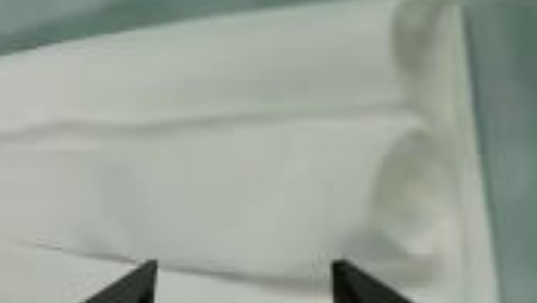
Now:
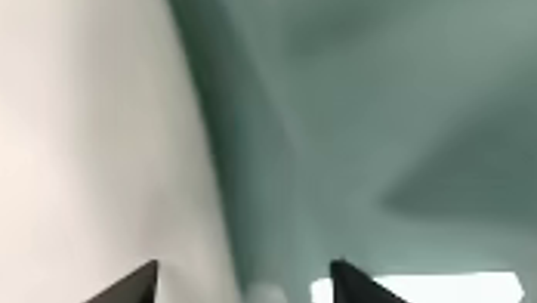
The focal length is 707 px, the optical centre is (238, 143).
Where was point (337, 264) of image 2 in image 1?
on the gripper
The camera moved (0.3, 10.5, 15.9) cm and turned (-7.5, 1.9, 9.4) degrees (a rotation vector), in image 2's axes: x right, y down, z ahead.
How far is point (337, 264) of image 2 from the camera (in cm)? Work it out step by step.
Same point in image 1: it moves with the camera, so can't triangulate
Depth: about 19.0 cm
